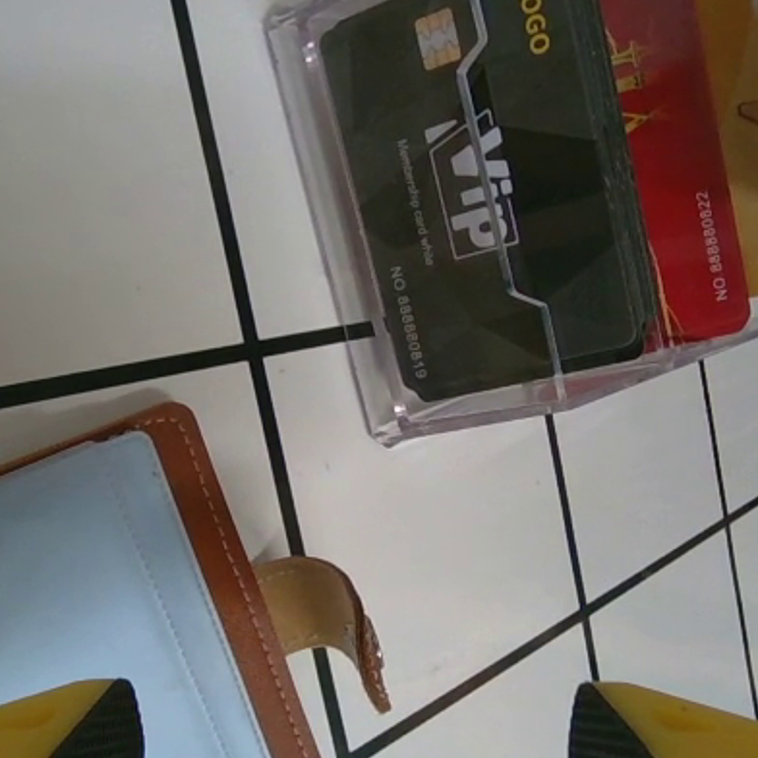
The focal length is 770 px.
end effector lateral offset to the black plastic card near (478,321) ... Right 3 centimetres
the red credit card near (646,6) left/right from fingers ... Right 7 centimetres
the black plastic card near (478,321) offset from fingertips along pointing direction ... 10 centimetres
